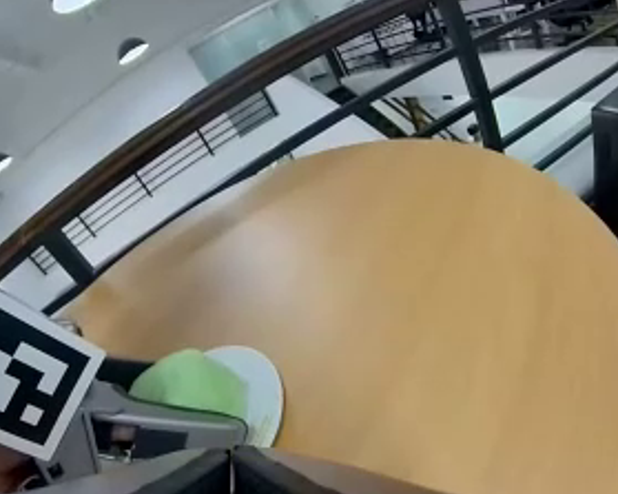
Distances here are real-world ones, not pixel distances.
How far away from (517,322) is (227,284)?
13.07 inches

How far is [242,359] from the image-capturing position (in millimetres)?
289

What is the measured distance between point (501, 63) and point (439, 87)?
114.1cm

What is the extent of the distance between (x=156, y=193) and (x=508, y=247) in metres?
6.309

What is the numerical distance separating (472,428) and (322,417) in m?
0.098

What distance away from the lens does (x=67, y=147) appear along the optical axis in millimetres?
4962

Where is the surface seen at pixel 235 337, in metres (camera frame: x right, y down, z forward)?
(-0.074, 0.094, 0.329)

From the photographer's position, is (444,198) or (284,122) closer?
(444,198)

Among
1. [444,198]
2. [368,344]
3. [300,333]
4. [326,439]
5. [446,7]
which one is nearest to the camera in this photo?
[326,439]

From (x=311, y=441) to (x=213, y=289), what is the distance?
28.0 cm

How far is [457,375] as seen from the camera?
0.205 m

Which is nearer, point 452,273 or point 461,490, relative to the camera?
point 461,490

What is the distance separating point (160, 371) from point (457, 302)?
233 millimetres

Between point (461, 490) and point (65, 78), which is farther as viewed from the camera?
point (65, 78)

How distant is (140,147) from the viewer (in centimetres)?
78.2

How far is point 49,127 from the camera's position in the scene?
15.414 ft

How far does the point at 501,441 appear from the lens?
0.160 m

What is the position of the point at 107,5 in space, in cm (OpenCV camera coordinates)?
(-309.5, -414.0, 430.4)

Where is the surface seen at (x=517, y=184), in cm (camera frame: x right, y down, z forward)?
(21.8, -6.6, 33.6)

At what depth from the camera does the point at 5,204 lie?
4619 millimetres

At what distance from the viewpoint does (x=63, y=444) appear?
0.127 m

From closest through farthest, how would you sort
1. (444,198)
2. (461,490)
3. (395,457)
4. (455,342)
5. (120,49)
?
(461,490) < (395,457) < (455,342) < (444,198) < (120,49)

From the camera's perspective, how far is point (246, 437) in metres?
0.217
